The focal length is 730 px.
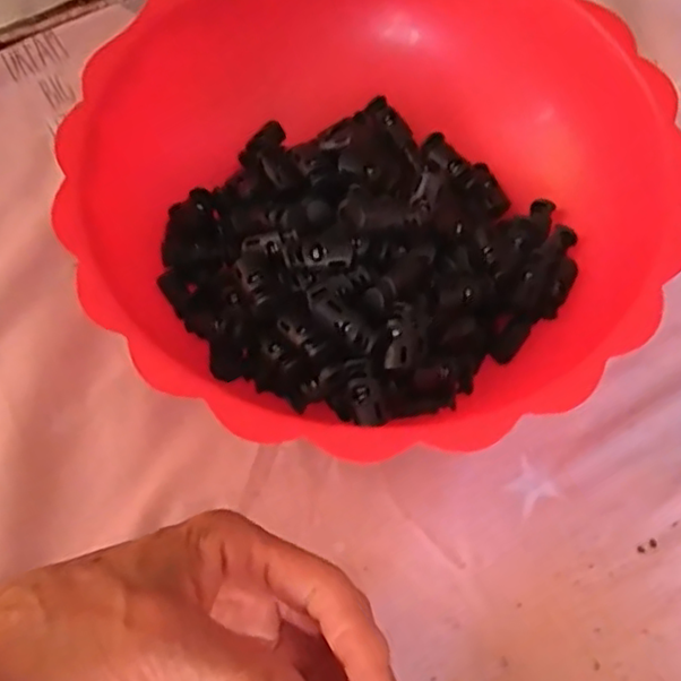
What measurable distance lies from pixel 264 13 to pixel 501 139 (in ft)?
0.41

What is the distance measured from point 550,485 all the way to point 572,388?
0.222ft

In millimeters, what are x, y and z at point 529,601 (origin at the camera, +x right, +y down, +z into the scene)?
(77, 105, 286)

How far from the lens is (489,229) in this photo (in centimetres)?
33.2

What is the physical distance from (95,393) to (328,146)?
154 mm

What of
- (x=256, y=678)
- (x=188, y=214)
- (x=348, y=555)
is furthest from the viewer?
(x=188, y=214)

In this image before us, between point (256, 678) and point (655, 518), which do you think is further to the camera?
point (655, 518)

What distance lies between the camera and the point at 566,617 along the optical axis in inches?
11.12

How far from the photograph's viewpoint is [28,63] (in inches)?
16.36

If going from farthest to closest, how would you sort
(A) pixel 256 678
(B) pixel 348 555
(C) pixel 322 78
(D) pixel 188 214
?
(C) pixel 322 78 > (D) pixel 188 214 > (B) pixel 348 555 > (A) pixel 256 678

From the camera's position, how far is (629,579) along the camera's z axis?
28.8cm

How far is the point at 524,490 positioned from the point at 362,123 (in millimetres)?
202

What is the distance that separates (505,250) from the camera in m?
0.33

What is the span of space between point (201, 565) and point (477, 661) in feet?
0.39

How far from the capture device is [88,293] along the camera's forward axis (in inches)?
10.63

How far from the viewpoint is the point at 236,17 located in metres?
0.35

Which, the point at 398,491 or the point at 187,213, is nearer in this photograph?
the point at 398,491

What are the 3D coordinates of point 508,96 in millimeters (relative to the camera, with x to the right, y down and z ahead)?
(78, -111, 346)

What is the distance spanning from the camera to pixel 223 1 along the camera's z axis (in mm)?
345

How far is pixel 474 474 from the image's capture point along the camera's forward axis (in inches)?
12.06

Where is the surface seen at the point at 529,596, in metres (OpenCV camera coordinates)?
(0.077, 0.104, 0.286)

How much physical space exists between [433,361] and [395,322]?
0.02 metres

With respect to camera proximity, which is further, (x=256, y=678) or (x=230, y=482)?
(x=230, y=482)
